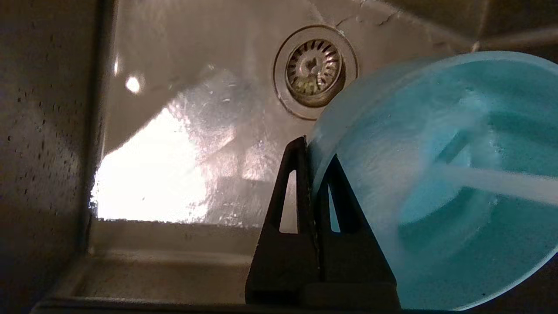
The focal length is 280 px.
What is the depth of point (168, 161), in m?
0.318
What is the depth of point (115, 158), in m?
0.300
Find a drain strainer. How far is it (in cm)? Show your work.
Pixel: (314, 68)
Endpoints: (280, 101), (342, 36)
Size in pixels = sqrt((342 - 280)^2 + (101 - 36)^2) = 90 px
Physical size: about 11.0 cm
Distance from the camera = focal length * physical size / size in pixels = 280 * 11.0 / 90 = 34.2 cm
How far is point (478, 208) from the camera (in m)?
0.154
